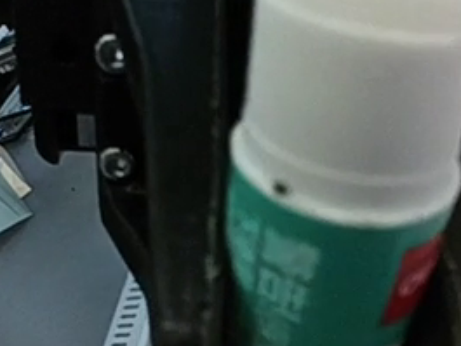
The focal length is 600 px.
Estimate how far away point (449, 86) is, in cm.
3.9
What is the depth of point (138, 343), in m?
0.53
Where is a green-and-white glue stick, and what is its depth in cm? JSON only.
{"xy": [371, 21], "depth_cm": 3.7}
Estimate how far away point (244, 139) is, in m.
0.05
